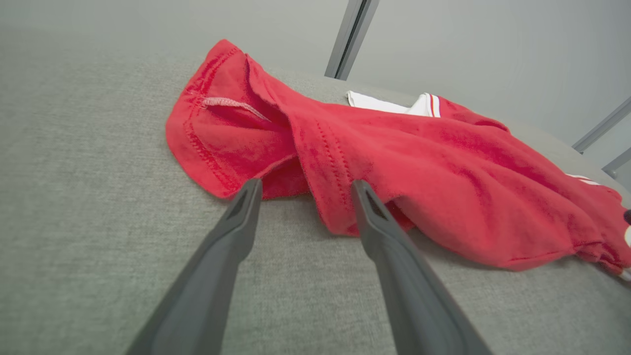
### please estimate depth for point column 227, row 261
2.8 in.

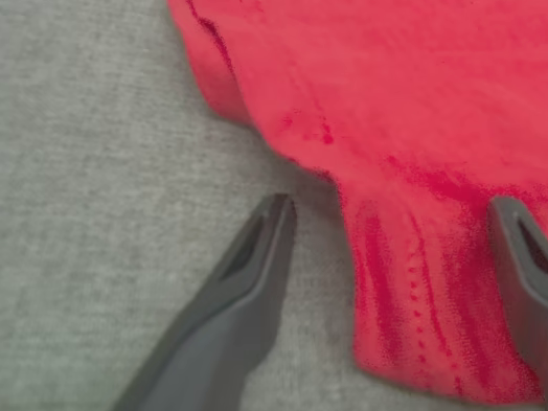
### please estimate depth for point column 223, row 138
4.6 in.

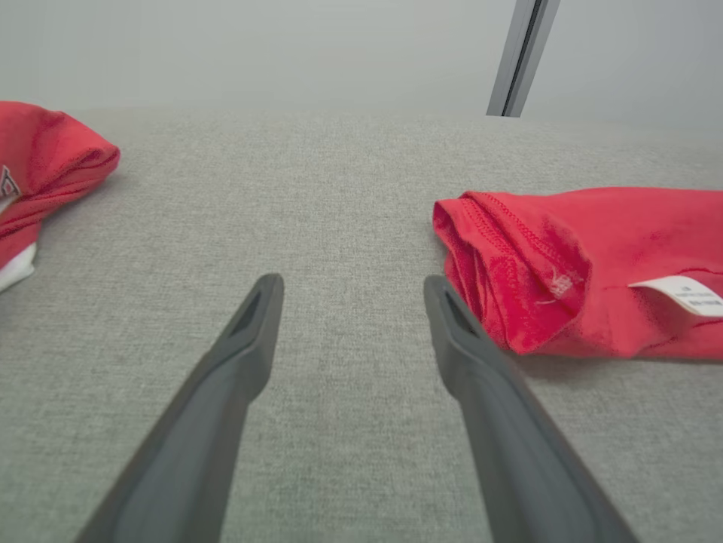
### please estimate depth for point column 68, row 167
8.1 in.

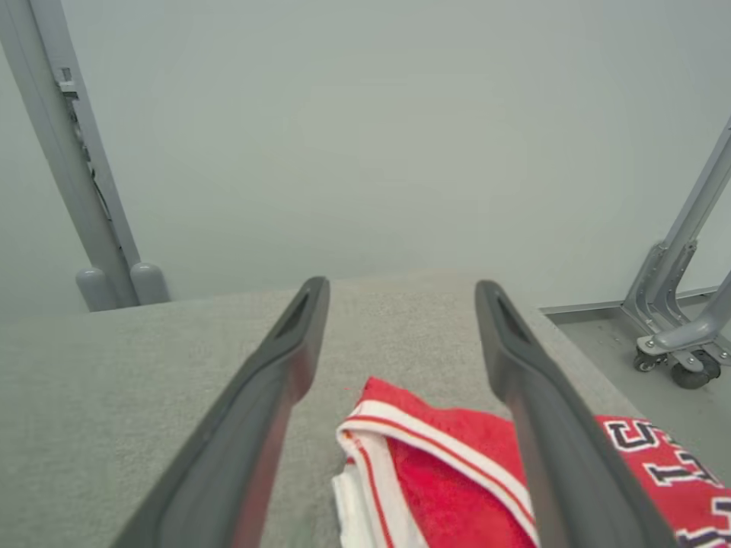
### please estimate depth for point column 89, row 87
17.6 in.

